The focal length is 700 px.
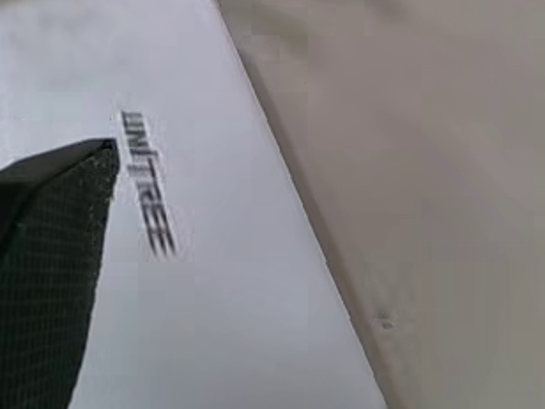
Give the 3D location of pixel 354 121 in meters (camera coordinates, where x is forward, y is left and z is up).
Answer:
(0.257, -0.031, 0.031)

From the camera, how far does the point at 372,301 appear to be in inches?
8.25

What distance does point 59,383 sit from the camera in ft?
0.266

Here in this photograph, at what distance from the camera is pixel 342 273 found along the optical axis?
215 mm

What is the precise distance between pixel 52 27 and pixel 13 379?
20.9 cm

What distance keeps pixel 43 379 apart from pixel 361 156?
0.181 meters

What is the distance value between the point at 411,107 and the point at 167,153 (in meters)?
0.100

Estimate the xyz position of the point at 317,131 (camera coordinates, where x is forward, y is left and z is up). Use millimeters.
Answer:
(251, -16, 26)

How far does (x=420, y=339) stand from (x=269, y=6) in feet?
0.537

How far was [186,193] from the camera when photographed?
8.27 inches

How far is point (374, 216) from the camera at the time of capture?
9.00 inches

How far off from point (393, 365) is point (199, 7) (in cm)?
15.4

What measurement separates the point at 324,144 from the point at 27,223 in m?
0.182

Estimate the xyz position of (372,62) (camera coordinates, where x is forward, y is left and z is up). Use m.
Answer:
(0.281, -0.041, 0.058)

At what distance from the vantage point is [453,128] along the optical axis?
259 millimetres

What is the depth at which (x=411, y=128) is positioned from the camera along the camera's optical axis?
257 mm

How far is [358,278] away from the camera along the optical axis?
0.214 metres

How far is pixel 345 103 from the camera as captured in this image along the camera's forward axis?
0.861 feet
